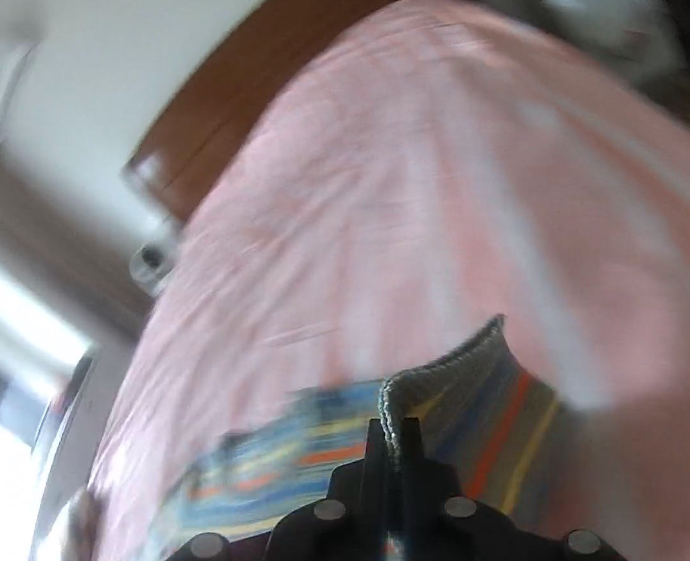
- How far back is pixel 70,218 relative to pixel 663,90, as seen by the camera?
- 0.96 meters
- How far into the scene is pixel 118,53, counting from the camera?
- 1.49 meters
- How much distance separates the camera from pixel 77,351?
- 2.02 meters
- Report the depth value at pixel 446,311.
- 0.35 meters
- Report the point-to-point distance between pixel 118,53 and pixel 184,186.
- 0.82 meters
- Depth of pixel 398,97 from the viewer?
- 1.02 meters
